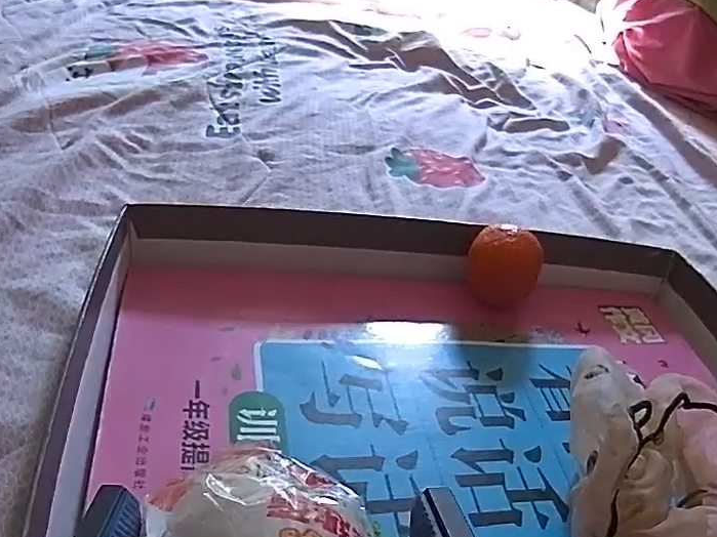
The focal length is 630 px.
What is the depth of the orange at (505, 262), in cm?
29.6
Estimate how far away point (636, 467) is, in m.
0.156
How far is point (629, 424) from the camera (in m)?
0.146
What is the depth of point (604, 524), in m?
0.148
